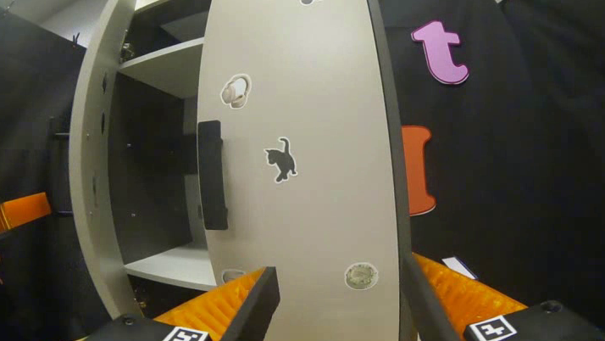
### From the camera, how far is the point at <275, 69> in cm?
32.9

### Tell me if the point at <445, 239> is farther away than the point at <141, 232>. Reply YES or NO.
YES.

### how far between the point at <179, 83> and the point at <275, 231>
[cm]
49.3

### Need depth of the point at <179, 83> from the camera. [cm]
58.6

### Which is further off, the point at <275, 231> or the point at <199, 64>?
point at <199, 64>

### What's the camera's distance to the point at <237, 265> in cm?
34.2

